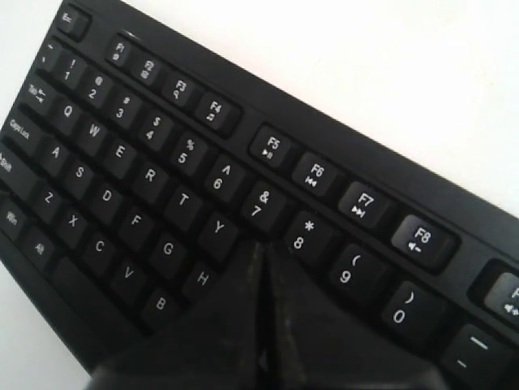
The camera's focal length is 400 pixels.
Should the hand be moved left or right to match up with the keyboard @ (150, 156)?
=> Pretty sure it's left.
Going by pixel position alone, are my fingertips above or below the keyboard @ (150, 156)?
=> The fingertips appear below the keyboard @ (150, 156) in the picture.
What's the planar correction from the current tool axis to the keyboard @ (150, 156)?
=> It's 1.8 in to the left and 0.9 in up.
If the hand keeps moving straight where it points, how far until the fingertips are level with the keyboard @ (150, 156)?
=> 2.4 in.
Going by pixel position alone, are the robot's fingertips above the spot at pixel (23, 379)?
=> Yes.
